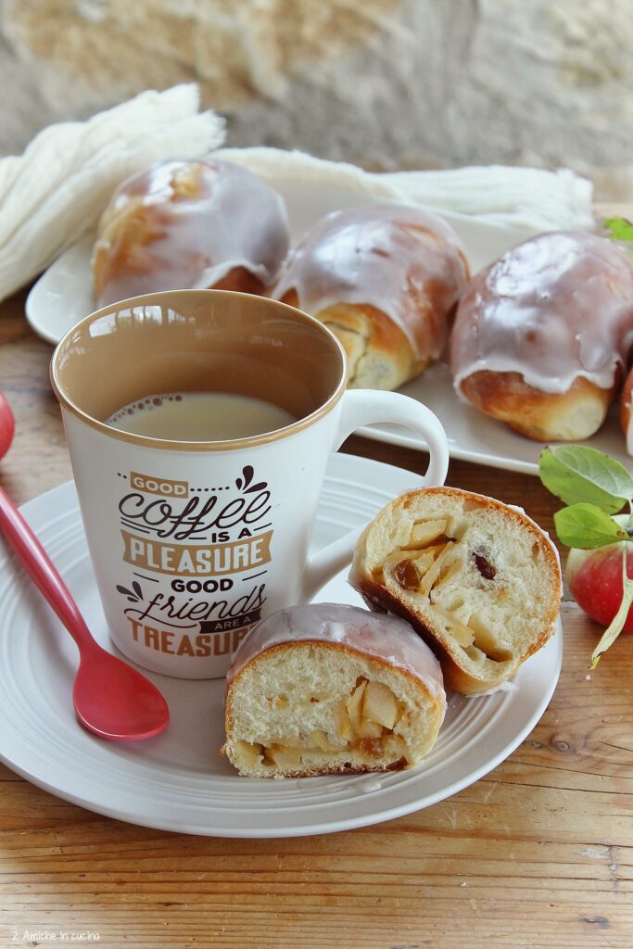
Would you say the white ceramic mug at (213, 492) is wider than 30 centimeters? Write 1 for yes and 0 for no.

0

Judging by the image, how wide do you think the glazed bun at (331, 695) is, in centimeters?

It measures about 6.5 centimeters.

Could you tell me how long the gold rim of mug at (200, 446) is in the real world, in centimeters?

Approximately 8.7 centimeters.

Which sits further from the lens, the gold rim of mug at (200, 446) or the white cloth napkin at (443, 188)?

The white cloth napkin is further away.

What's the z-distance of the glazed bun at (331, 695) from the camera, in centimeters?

It's 47.4 centimeters away.

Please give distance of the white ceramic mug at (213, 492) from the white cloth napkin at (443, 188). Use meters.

Looks like 0.463 meters.

